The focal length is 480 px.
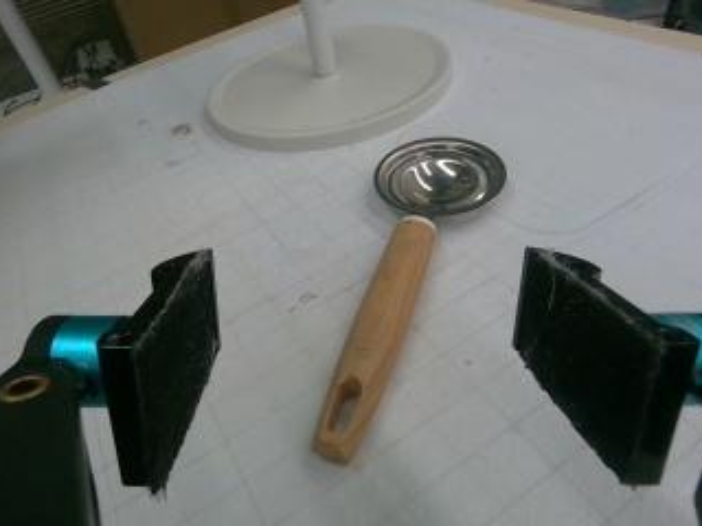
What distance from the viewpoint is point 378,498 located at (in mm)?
165

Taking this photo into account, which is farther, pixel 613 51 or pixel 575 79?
pixel 613 51

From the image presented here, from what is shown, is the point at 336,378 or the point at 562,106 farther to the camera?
the point at 562,106

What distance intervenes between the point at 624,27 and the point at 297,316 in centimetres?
38.1

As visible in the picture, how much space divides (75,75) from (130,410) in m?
2.531

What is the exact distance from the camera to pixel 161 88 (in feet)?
1.534

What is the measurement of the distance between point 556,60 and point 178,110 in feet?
1.046

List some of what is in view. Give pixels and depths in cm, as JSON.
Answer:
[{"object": "ladle", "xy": [391, 305], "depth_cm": 20.2}]

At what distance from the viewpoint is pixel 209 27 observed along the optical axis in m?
1.698

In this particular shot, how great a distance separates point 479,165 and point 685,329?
0.215 m

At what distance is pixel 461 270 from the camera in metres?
0.235

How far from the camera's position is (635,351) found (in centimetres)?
7.2

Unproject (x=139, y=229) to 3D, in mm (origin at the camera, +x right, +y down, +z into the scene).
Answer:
(-138, -22, 299)

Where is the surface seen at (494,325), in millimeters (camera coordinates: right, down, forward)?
(61, 27, 209)

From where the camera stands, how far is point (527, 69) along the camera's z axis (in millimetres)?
377

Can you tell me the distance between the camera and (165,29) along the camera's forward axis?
1644mm

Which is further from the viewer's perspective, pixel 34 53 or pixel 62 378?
pixel 34 53

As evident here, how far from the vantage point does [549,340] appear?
3.68 inches
